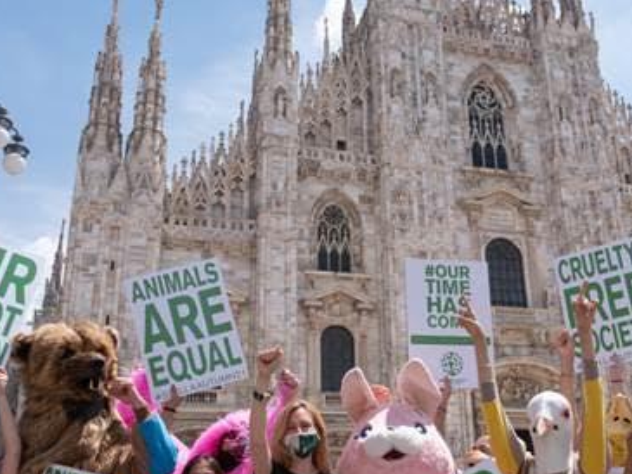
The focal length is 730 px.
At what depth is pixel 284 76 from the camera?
66.0ft

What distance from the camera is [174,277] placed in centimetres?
549

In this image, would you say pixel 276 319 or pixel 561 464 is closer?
pixel 561 464

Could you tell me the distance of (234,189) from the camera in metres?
19.7

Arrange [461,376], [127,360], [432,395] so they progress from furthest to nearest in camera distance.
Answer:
[127,360], [461,376], [432,395]

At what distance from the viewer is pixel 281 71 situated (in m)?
20.2

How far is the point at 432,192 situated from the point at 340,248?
2972 millimetres

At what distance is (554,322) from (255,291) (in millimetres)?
8286

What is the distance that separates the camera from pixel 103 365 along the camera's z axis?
3906 millimetres

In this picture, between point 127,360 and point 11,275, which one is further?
point 127,360

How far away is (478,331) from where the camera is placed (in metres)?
3.80

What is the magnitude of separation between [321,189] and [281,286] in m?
3.31

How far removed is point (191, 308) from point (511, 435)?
8.61 ft

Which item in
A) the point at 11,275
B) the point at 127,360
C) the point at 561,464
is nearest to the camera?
the point at 561,464

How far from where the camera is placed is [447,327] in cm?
675

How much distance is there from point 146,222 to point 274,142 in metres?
3.83

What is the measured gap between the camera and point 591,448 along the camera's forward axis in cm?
331

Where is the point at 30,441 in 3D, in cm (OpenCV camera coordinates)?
(-140, 102, 386)

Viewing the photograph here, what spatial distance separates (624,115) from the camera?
77.8 feet

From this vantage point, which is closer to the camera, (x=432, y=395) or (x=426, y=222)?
(x=432, y=395)

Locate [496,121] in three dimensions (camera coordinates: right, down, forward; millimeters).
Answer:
(5689, -3655, 22596)

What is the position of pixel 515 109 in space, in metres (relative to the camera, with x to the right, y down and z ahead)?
(6.33, -4.06, 22.65)

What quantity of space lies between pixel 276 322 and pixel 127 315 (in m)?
3.29
